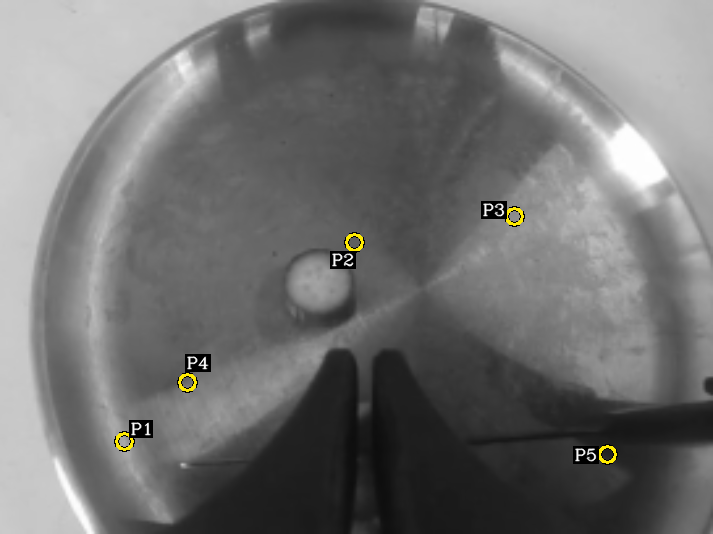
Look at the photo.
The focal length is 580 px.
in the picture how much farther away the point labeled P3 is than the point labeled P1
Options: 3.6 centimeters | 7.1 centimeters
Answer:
7.1 centimeters
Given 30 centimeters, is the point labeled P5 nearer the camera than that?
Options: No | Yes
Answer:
Yes
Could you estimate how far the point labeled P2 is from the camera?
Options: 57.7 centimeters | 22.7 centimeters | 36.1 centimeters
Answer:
22.7 centimeters
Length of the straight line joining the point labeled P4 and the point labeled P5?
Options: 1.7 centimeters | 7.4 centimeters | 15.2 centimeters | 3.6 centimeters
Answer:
15.2 centimeters
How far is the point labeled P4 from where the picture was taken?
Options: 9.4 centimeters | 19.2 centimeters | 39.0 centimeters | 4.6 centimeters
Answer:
19.2 centimeters
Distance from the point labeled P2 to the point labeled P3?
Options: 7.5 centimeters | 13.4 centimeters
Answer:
7.5 centimeters
